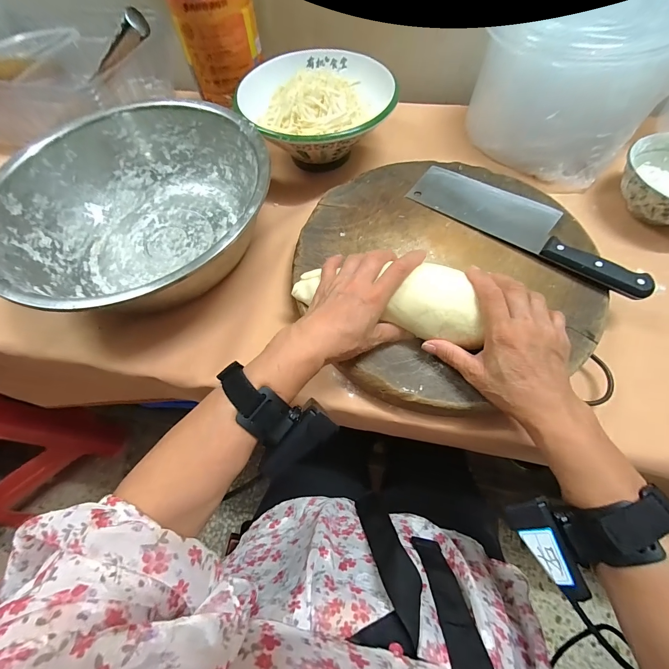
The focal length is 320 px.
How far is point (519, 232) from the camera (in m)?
0.39
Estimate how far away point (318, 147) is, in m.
0.45
